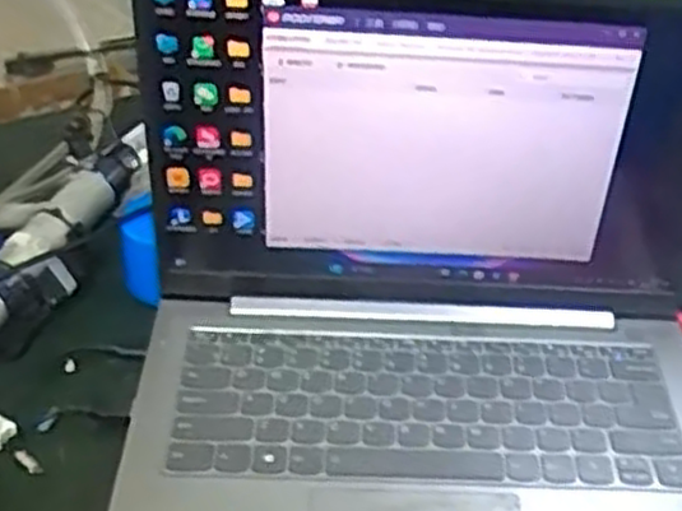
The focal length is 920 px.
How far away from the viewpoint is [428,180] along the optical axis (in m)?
0.529

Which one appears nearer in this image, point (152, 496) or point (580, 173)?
point (152, 496)

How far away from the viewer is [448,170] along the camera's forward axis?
1.721ft

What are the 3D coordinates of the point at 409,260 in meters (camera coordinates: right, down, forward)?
(0.042, 0.003, 0.558)

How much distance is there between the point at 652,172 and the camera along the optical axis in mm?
517

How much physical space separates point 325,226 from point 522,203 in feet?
0.382

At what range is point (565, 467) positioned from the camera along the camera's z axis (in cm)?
48.1

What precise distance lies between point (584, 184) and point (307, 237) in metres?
0.164

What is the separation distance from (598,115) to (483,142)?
63 millimetres

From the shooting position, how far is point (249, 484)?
46.8cm

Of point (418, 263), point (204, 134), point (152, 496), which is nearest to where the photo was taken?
point (152, 496)

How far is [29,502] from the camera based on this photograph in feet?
1.546

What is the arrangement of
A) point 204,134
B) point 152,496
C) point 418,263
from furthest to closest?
1. point 418,263
2. point 204,134
3. point 152,496

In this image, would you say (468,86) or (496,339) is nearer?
(468,86)

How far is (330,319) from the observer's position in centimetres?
56.7

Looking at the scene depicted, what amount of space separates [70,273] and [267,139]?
0.161 metres

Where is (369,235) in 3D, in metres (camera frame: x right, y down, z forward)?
(0.017, -0.012, 0.550)

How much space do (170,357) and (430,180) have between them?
0.182m

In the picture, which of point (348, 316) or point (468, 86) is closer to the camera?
point (468, 86)

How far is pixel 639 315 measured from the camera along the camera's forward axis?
56.6cm

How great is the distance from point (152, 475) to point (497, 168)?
253 mm

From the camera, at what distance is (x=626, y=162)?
1.685ft

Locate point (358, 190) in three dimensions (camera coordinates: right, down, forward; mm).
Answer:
(10, -38, 536)
